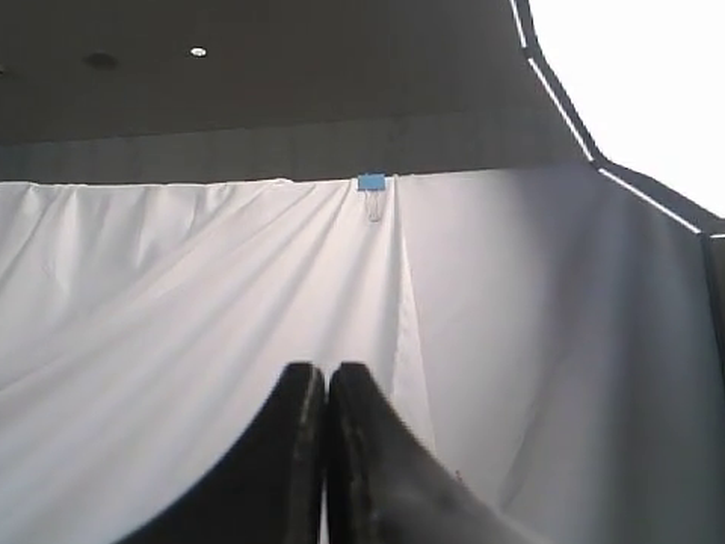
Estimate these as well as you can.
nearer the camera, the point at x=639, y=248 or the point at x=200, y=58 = The point at x=639, y=248
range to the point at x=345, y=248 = 1.26 meters
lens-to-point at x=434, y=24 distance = 2.95 meters
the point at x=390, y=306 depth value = 1.26 meters
